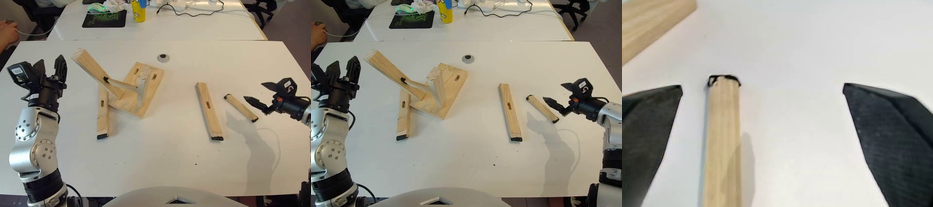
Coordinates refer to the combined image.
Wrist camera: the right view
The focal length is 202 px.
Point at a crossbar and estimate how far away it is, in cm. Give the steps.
Location: (722, 160)
Endpoints: (704, 154), (741, 154)
Span in pixels = 741 − 704 = 37 px
Real span ≈ 2.5 cm
Depth = focal length × real span / span in pixels = 202 × 2.5 / 37 = 13.6 cm
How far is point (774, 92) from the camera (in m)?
0.184
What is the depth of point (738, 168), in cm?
13.6
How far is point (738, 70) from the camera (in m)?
0.186
